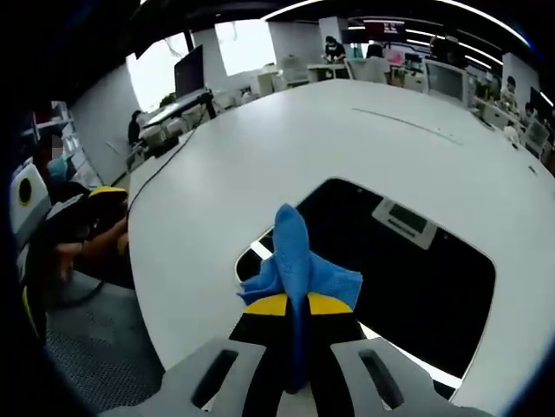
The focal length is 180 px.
Prompt: The spot at (139, 288) is how far from the camera?
Response: 15.4 cm

Prompt: Where along the depth axis is the blue cleaning cloth located at (299, 261), counting from the camera?
Response: 11.2 cm

Prompt: If I'm looking through this camera, how far away is the white table located at (259, 148)?
Response: 31.8 cm

Prompt: How much distance separates the camera from the spot at (355, 79)?
Response: 151.2 cm

Prompt: Out of the spot at (149, 241) and the spot at (295, 261), which one is the farther away?
Response: The spot at (149, 241)

Prompt: How far apart, point to point, are the blue cleaning cloth located at (299, 261) and the spot at (226, 89)?
Response: 526.0 cm

Prompt: Judging by depth only, is the spot at (137, 155) nearer to the viewer than the spot at (213, 74)? True or false?
Response: True

Prompt: How far from the camera would you say the spot at (226, 89) is?
Response: 386.2 cm

